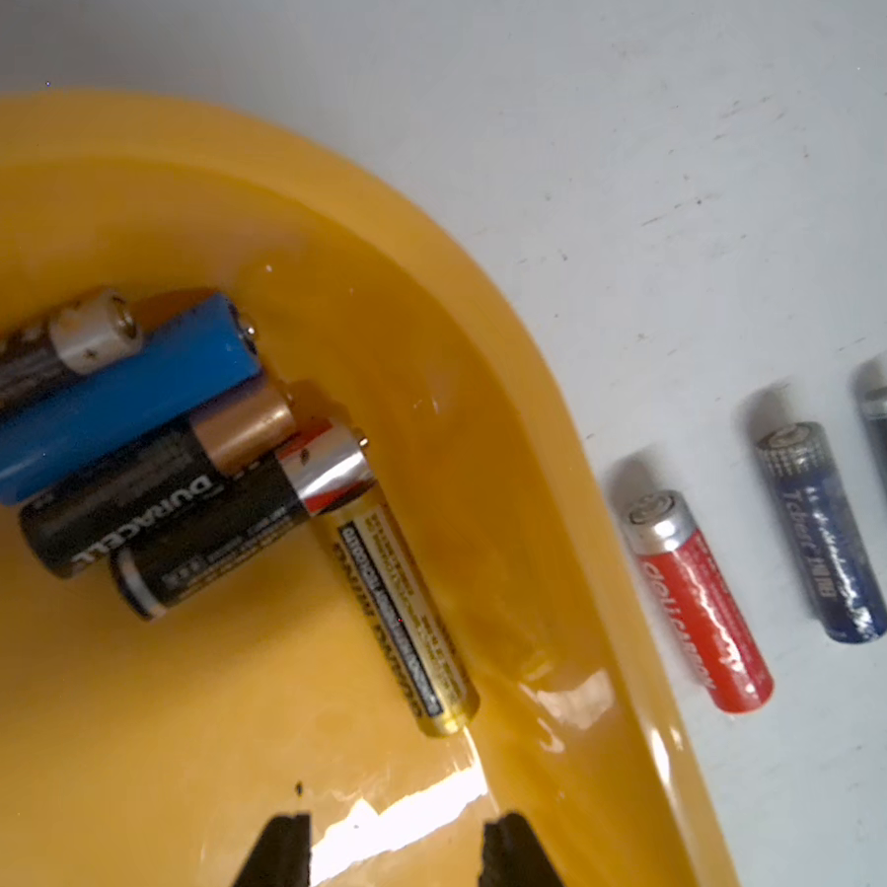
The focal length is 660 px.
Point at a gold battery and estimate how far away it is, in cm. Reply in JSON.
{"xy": [361, 533], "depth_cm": 12.3}
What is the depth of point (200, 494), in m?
0.12
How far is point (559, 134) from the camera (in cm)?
13.6
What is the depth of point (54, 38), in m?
0.12
